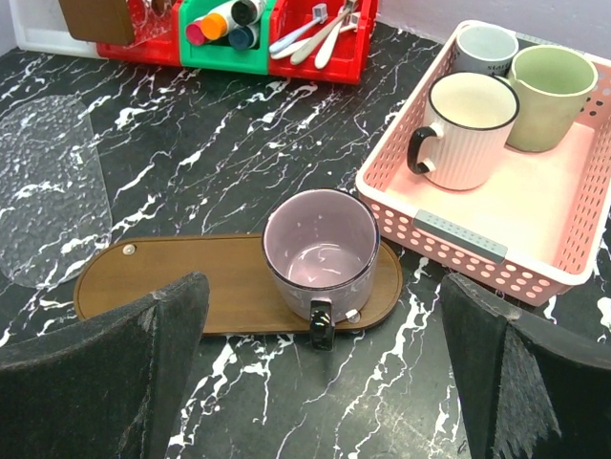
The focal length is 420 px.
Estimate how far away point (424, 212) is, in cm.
35.4
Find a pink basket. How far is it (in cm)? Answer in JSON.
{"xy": [513, 231], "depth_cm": 43.7}
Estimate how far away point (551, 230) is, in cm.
43.7
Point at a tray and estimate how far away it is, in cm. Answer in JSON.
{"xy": [118, 277], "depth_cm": 39.2}
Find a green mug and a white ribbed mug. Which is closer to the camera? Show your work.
Green mug: at (552, 74), depth ≈ 46.1 cm
White ribbed mug: at (473, 102), depth ≈ 40.3 cm
Comparison: 40.3 < 46.1
Answer: white ribbed mug
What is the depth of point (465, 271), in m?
0.40
